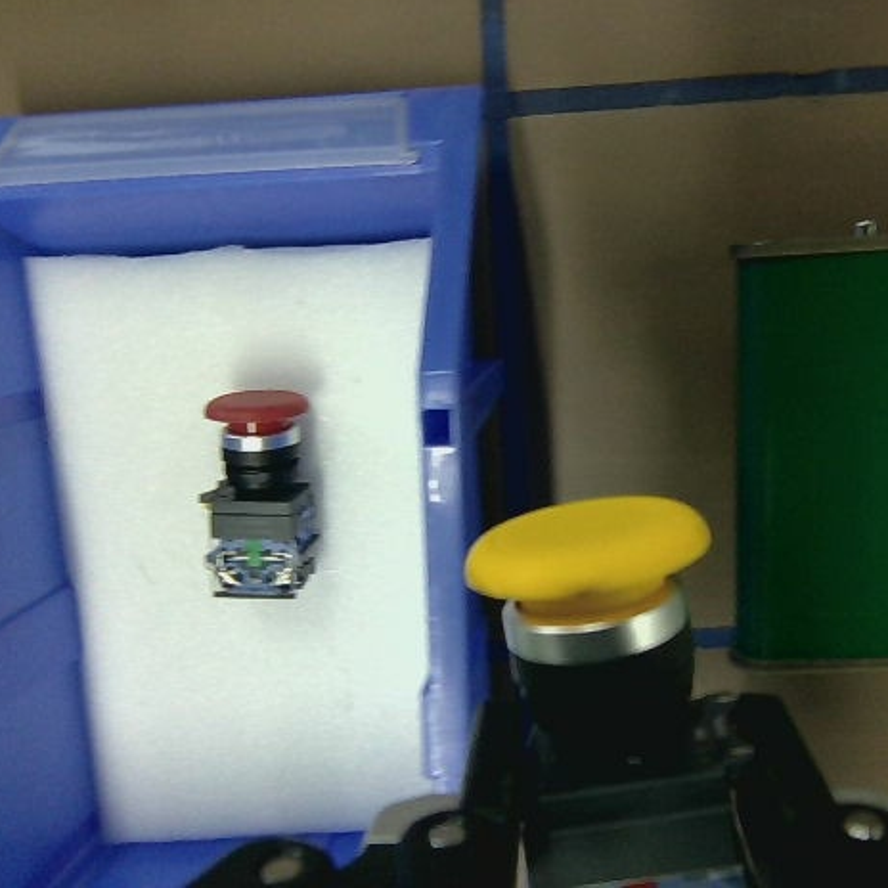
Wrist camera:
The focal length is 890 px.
Question: To push the yellow button at (588, 561) toward the red button at (251, 410), which side of the yellow button at (588, 561) does my hand go on, right or left, from the camera's view?
Answer: right

Question: Compared with the yellow button at (588, 561), does the white foam need the focus ring turned more toward infinity?
Answer: yes

Question: If a scanner bar swept this photo starting at its right side, which would it pass over sooner, the yellow button at (588, 561) or the white foam?
Answer: the yellow button

Question: If this photo were rotated a quarter turn clockwise, which part would the white foam end up in, bottom or top?
Answer: top

Question: Would the yellow button at (588, 561) need a longer hook than the white foam to pull it in to the camera?
Answer: no

Question: When adding a border on one side to centre the red button at (251, 410), which side is left without a border, right or left?
Answer: right

